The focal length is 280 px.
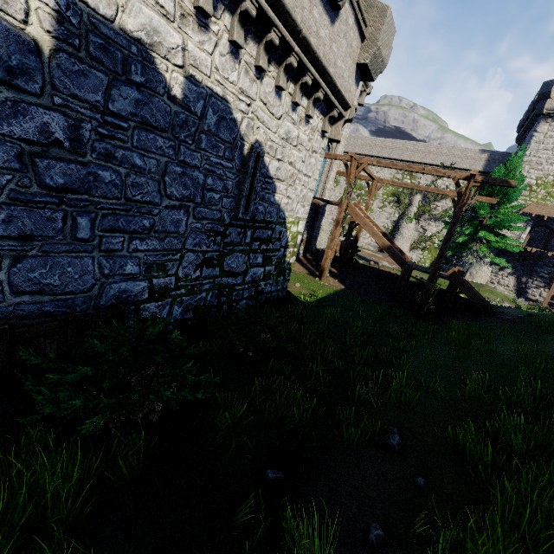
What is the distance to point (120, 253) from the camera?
5793 mm

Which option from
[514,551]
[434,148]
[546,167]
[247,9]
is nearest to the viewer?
[514,551]

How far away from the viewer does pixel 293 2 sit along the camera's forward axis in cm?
671

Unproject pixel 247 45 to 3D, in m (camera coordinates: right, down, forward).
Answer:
(-0.71, -5.54, 6.62)

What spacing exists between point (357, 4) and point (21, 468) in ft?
45.5

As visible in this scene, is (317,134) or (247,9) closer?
(247,9)

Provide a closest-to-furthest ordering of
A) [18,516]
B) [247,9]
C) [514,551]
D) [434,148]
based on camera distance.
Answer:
[18,516]
[514,551]
[247,9]
[434,148]

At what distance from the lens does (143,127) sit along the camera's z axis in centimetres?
530

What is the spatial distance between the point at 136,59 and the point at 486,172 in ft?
141

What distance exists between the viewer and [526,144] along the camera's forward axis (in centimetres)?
3145

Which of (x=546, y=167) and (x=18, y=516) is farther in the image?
(x=546, y=167)

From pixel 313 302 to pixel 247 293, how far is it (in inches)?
165

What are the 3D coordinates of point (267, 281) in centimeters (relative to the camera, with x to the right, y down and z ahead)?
(-38, 20, 1152)

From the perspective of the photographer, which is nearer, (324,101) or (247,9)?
(247,9)

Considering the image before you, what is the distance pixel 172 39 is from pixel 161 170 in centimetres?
235

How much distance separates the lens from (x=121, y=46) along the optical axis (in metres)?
4.58

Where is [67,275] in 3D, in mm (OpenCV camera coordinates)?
(-3847, -24, 5098)

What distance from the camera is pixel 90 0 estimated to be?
13.4 ft

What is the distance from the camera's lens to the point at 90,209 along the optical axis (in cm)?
503

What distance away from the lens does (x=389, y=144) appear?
40562 millimetres

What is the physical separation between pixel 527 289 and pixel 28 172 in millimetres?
42970

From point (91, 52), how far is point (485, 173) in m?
43.8

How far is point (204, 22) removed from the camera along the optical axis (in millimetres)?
5586
